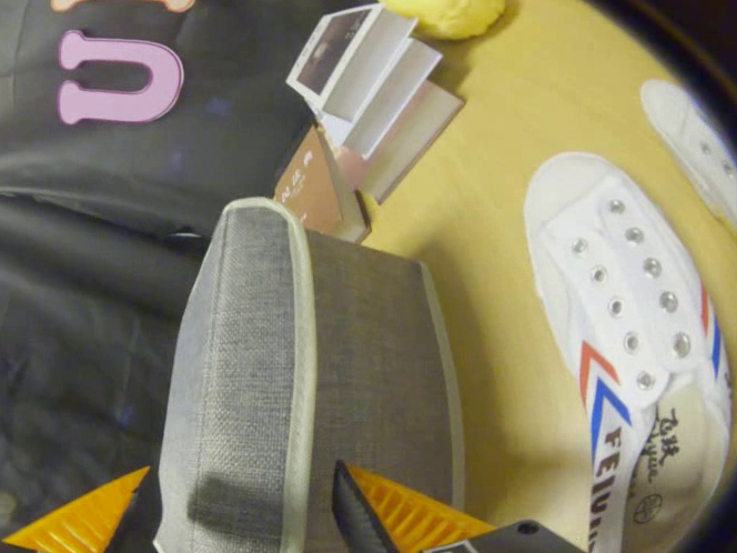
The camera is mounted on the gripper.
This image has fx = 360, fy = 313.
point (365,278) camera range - 24.2 cm.
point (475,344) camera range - 26.0 cm.
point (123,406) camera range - 69.5 cm.
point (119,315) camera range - 79.8 cm.
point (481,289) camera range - 27.3 cm.
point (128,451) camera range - 64.5 cm.
